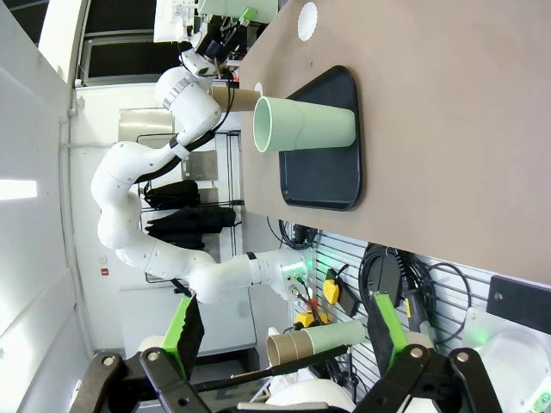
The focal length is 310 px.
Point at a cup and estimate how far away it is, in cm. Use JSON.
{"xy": [286, 124], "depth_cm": 43.9}
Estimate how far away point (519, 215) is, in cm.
24.6
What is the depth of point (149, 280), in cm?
394.9
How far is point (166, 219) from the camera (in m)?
3.711
